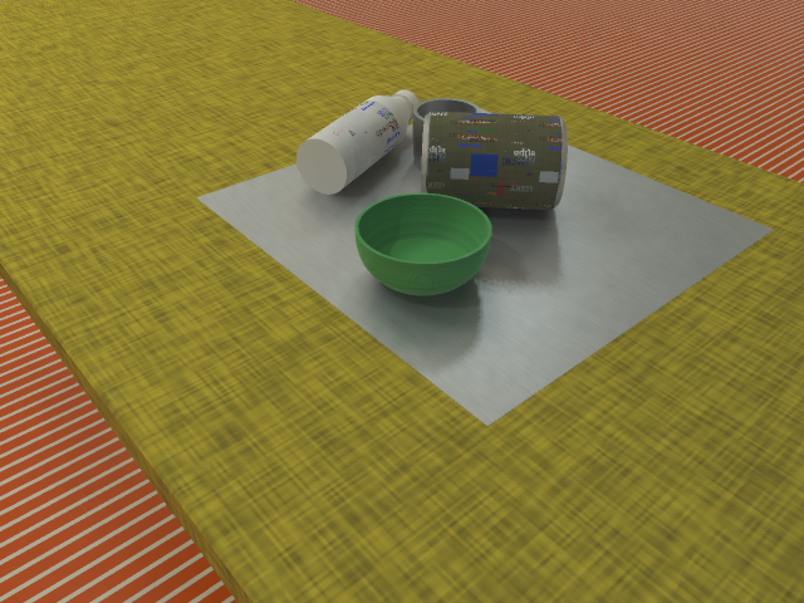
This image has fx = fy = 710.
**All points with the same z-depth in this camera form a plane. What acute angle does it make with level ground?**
53°

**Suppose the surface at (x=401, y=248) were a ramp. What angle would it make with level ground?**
1°

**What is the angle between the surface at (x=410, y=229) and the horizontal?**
58°

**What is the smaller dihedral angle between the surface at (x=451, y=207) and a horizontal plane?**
86°

